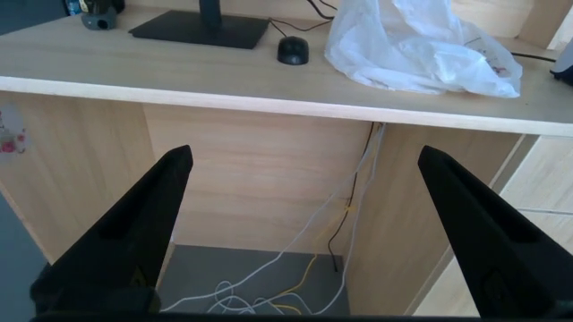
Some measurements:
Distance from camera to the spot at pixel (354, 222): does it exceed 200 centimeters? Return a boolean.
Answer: false
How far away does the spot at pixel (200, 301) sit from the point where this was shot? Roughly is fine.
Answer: The depth is 106 centimeters.
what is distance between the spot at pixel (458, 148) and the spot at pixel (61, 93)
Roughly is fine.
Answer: ~62 centimeters
